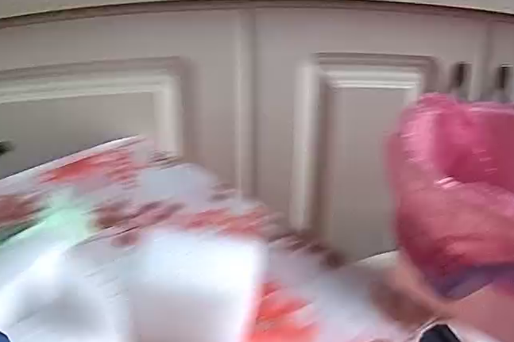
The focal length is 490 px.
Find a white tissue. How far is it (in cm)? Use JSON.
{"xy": [193, 288], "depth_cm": 24.9}
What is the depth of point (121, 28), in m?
0.507
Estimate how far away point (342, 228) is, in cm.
64.2
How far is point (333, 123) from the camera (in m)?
0.567
